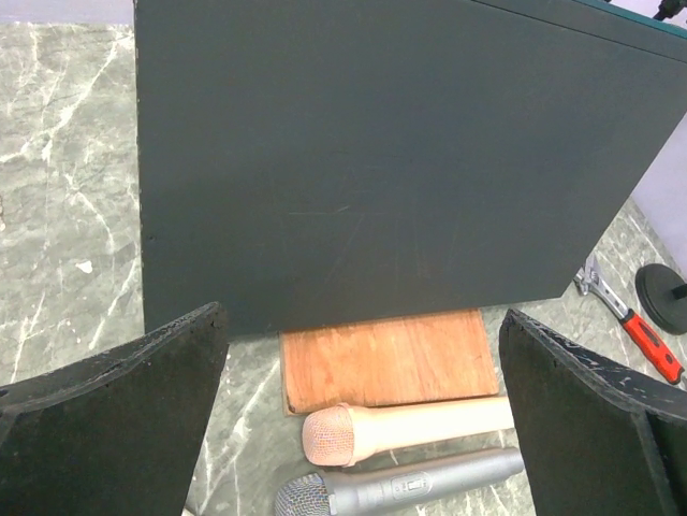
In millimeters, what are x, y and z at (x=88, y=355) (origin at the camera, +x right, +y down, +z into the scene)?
(-193, 74, 367)

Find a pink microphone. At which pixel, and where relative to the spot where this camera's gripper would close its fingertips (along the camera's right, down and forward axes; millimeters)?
(400, 425), offset (42, 122, 237)

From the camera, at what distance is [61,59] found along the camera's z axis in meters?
0.473

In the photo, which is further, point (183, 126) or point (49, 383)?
point (183, 126)

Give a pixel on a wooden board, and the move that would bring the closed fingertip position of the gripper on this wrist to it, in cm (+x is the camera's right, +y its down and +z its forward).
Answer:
(390, 360), offset (3.8, 7.9, 28.7)

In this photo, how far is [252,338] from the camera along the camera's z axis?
41.6 cm

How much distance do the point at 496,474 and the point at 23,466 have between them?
1.446ft

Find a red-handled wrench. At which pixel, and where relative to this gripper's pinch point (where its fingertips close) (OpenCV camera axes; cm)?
[637, 328], offset (38.2, 7.5, 43.0)

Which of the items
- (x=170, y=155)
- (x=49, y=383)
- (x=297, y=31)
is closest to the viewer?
(x=49, y=383)

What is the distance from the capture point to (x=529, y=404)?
0.377ft

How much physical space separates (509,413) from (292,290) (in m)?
0.250

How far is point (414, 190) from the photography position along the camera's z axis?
342mm

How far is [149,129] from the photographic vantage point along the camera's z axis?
251mm

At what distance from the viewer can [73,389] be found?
0.084 meters

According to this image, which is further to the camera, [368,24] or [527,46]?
[527,46]

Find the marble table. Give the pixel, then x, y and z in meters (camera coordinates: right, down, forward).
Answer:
(25,215), at (-0.257, -0.034, 0.396)

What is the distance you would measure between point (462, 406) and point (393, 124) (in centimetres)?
26.8

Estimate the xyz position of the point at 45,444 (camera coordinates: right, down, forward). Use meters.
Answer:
(-0.044, 0.028, 0.072)

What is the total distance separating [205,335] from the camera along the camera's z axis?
0.434 ft

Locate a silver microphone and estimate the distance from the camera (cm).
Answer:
[400, 489], 36.7 cm

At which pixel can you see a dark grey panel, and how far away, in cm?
[390,161], 31.7 cm

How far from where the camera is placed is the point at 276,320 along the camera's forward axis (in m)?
0.384

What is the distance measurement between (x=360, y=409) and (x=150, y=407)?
0.294 meters
